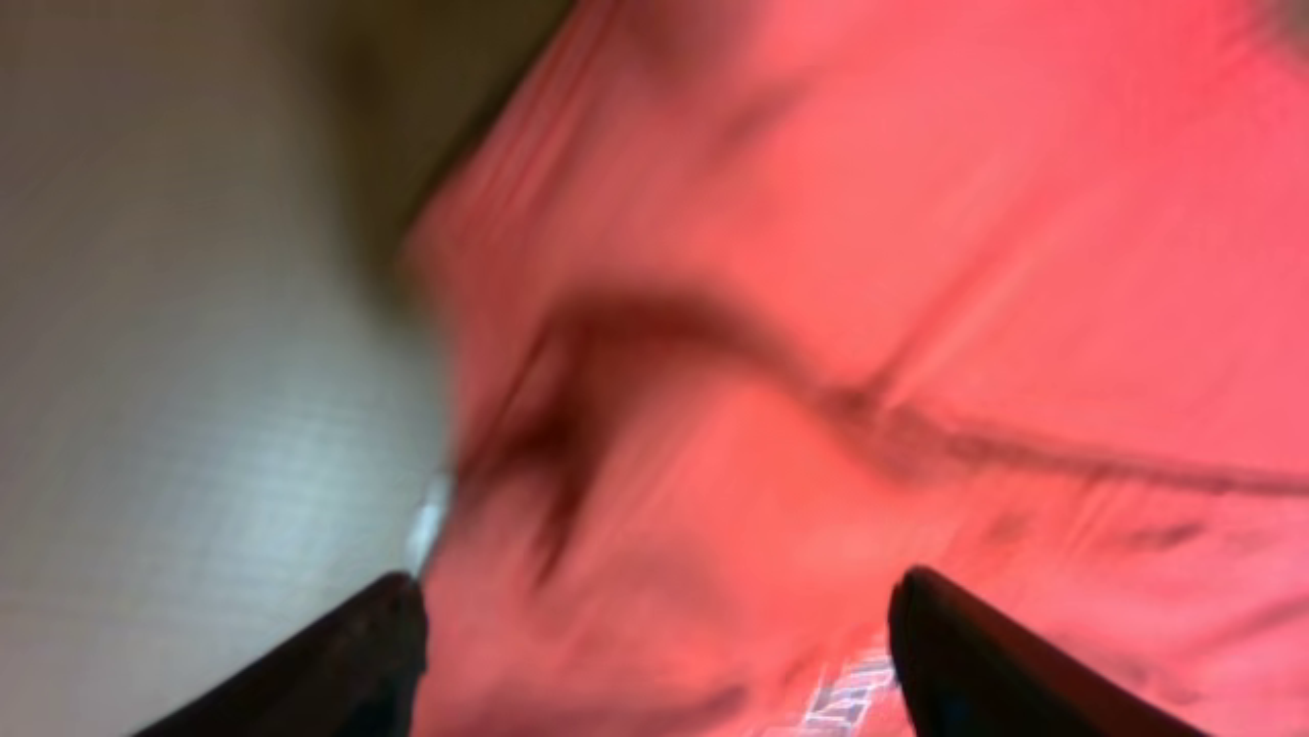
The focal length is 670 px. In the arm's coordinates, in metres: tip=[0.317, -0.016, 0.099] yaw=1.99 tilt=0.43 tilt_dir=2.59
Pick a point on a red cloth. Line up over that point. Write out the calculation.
Red cloth: pixel (862, 254)
Going straight down, the gripper lands at: (523, 406)
Offset right in the picture ≈ 0.115 m
Offset up in the picture ≈ 0.044 m
Picture right, in the arm's axes = (cos(yaw), sin(yaw)) = (cos(1.99), sin(1.99)) = (-0.407, 0.913)
Picture up, in the arm's axes = (-sin(yaw), cos(yaw)) = (-0.913, -0.407)
Move = offset right × picture right + offset up × picture up = 0.115 × (-0.407, 0.913) + 0.044 × (-0.913, -0.407) = (-0.087, 0.087) m
Target = tip + move = (0.317, -0.016) + (-0.087, 0.087) = (0.230, 0.071) m
Length of the move = √((-0.087)² + 0.087²) = 0.123 m
Lined up to begin with (within 0.02 m)? 0.123 ≥ 0.02, so no
